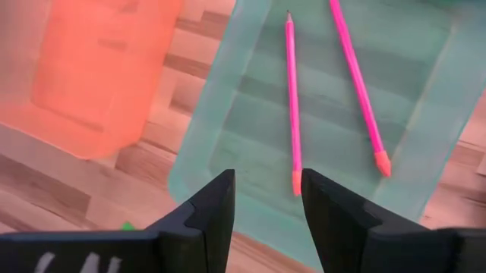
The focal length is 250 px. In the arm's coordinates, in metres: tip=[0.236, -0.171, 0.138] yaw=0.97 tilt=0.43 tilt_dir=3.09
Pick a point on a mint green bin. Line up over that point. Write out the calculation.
Mint green bin: at (419, 38)
Going straight down, the gripper lands at: (292, 155)
Offset right in the picture ≈ 0.118 m
Offset up in the picture ≈ 0.111 m
Picture right, in the arm's axes = (cos(yaw), sin(yaw)) = (cos(0.97), sin(0.97)) = (0.565, 0.825)
Picture up, in the arm's axes = (-sin(yaw), cos(yaw)) = (-0.825, 0.565)
Move = offset right * picture right + offset up * picture up = 0.118 * (0.565, 0.825) + 0.111 * (-0.825, 0.565) = (-0.025, 0.160) m
New position = tip + move = (0.236, -0.171) + (-0.025, 0.160) = (0.211, -0.011) m
Length of the move = sqrt((-0.025)^2 + 0.160^2) = 0.162 m
Lined up already (within 0.02 m)? 0.162 >= 0.02, so no
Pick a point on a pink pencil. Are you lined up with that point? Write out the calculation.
Pink pencil: at (383, 163)
Going straight down, the gripper lands at: (292, 155)
Offset right in the picture ≈ 0.086 m
Offset up in the picture ≈ -0.007 m
Picture right, in the arm's axes = (cos(yaw), sin(yaw)) = (cos(0.97), sin(0.97)) = (0.565, 0.825)
Picture up, in the arm's axes = (-sin(yaw), cos(yaw)) = (-0.825, 0.565)
Move = offset right * picture right + offset up * picture up = 0.086 * (0.565, 0.825) + (-0.007) * (-0.825, 0.565) = (0.054, 0.067) m
New position = tip + move = (0.236, -0.171) + (0.054, 0.067) = (0.290, -0.104) m
Length of the move = sqrt(0.054^2 + 0.067^2) = 0.086 m
Lined up (within 0.02 m)? 0.086 >= 0.02, so no
